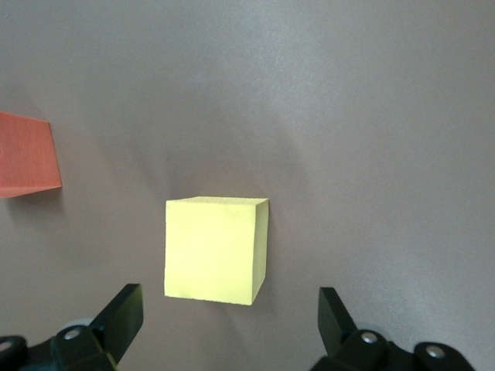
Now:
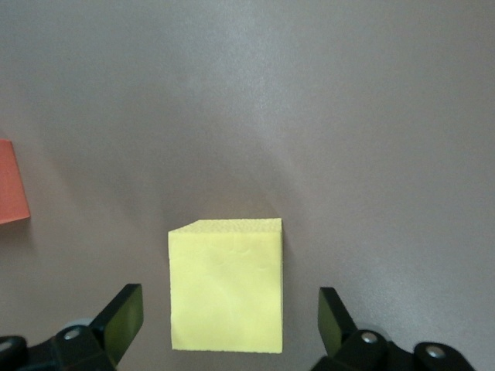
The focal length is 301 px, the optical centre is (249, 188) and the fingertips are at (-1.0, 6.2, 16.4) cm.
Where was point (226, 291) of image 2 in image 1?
[209, 252]
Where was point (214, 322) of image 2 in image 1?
[199, 276]
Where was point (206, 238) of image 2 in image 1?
[195, 207]
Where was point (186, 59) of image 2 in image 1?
[195, 57]
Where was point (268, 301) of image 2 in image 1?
[243, 262]
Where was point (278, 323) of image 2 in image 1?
[250, 281]
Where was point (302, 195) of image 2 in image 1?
[287, 180]
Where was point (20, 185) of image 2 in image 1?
[55, 160]
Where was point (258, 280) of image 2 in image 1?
[235, 244]
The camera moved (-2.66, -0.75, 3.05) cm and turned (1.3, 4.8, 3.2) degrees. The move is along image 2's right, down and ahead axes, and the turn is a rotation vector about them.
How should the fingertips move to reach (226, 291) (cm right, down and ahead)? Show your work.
Match in image 1: (209, 252)
Lens distortion: small
Corrected for the turn = (209, 252) rotated by (-1.3, -4.8, -3.2) degrees = (187, 263)
Disparity in x = 187 − 226 = -39 px
Pixels from centre = 187 − 249 = -62 px
Depth = (focal length × move right − pixels from centre × move ahead) ÷ disparity = (301 × (-2.66) − (-62) × 3.05) ÷ (-39) = (-800.66 − (-189.1)) ÷ (-39) = -611.56 ÷ (-39) = 15.7 cm
Right of the camera = (x − centre x) × depth ÷ focal length = (226 − 249) × 15.7 ÷ 301 = -1.2 cm
Down from the camera = (y − centre y) × depth ÷ focal length = (291 − 188) × 15.7 ÷ 301 = 5.4 cm
Offset = (right, down, depth) − fingertips = (-1.2, 5.4, 15.7) − (-1.0, 6.2, 16.4) = (-0.2, -0.8, -0.7) cm
If I closed now, would that point be between the fingertips? yes
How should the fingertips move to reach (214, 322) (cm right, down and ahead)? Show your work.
Match in image 1: (199, 276)
Lens distortion: small
Corrected for the turn = (199, 276) rotated by (-1.3, -4.8, -3.2) degrees = (178, 288)
Disparity in x = 178 − 214 = -36 px
Pixels from centre = 178 − 249 = -71 px
Depth = (focal length × move right − pixels from centre × move ahead) ÷ disparity = (301 × (-2.66) − (-71) × 3.05) ÷ (-36) = (-800.66 − (-216.55)) ÷ (-36) = -584.11 ÷ (-36) = 16.2 cm
Right of the camera = (x − centre x) × depth ÷ focal length = (214 − 249) × 16.2 ÷ 301 = -1.9 cm
Down from the camera = (y − centre y) × depth ÷ focal length = (322 − 188) × 16.2 ÷ 301 = 7.2 cm
Offset = (right, down, depth) − fingertips = (-1.9, 7.2, 16.2) − (-1.0, 6.2, 16.4) = (-0.9, 1.0, -0.2) cm
If I closed now, would that point be between the fingertips? maybe
